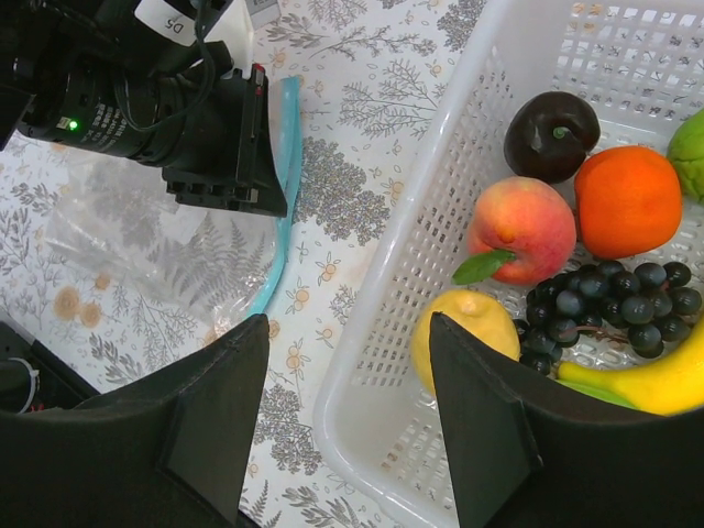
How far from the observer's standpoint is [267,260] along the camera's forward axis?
421mm

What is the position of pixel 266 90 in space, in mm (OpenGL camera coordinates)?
(-60, 125, -303)

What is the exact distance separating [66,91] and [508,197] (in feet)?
0.824

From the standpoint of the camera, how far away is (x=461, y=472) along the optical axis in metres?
0.105

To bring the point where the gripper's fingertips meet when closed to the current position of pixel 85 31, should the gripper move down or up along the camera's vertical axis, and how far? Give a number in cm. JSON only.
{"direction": "up", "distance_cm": 12.2}

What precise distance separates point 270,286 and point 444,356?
306 mm

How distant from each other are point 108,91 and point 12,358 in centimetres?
43.2

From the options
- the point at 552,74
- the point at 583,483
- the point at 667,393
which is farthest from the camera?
the point at 552,74

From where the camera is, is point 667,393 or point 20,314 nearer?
point 667,393

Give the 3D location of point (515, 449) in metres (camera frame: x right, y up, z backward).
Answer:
(0.027, -0.029, -0.070)

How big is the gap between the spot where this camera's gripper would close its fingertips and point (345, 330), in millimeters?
128

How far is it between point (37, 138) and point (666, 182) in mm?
346

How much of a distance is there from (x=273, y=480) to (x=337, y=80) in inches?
15.06

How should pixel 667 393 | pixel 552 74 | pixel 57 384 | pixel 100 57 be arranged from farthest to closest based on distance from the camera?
pixel 57 384 > pixel 552 74 > pixel 667 393 > pixel 100 57

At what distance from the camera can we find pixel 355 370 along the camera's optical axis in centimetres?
27.4

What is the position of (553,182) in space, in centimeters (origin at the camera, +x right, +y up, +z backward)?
(14.7, 6.4, -31.5)

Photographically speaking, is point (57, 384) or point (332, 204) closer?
point (332, 204)

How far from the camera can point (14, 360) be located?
1.562ft

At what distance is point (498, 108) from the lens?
31.5cm

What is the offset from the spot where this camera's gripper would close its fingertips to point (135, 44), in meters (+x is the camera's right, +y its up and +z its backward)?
(-0.100, 0.124, -0.050)

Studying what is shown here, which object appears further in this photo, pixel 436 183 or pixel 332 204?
pixel 332 204

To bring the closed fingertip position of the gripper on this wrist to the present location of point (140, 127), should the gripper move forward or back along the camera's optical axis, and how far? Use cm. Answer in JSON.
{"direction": "forward", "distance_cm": 7.9}

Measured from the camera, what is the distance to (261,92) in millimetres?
295

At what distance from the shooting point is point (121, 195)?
0.495 m

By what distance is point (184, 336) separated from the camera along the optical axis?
0.436m

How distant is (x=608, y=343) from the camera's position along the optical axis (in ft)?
1.027

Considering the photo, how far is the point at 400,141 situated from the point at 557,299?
199 mm
